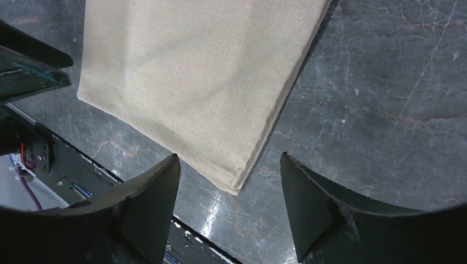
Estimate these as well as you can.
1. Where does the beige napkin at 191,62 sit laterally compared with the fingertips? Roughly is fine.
0.04 metres left
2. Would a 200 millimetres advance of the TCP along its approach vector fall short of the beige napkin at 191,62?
nope
